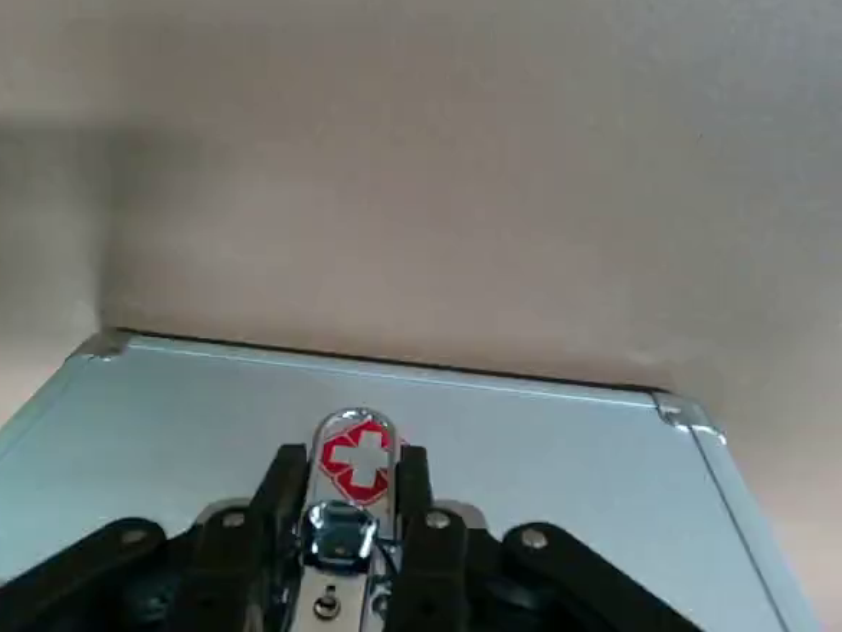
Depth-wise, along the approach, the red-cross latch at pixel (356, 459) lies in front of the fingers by 1 centimeter.
